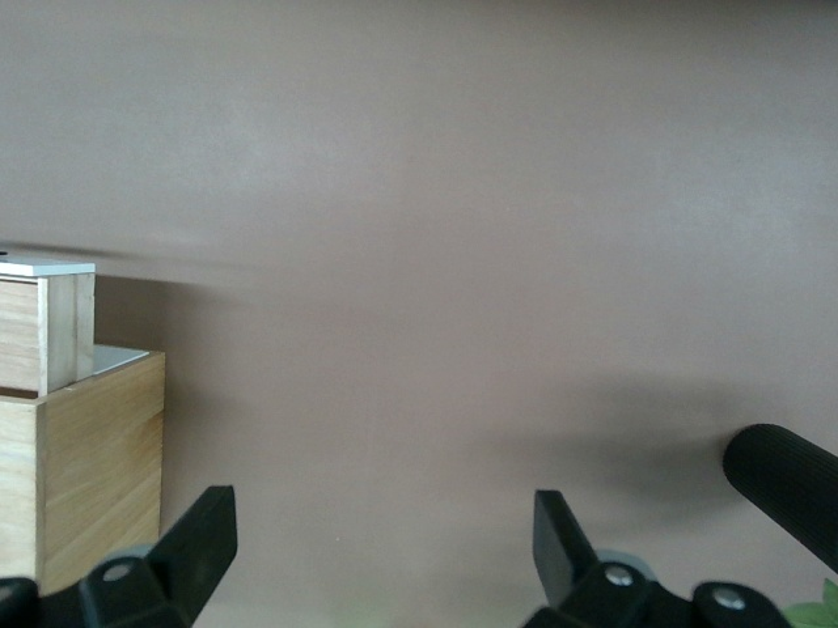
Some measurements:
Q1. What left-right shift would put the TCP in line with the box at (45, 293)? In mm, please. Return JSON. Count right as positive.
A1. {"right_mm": -319}

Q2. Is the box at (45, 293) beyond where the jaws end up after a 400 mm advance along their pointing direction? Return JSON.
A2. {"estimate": false}

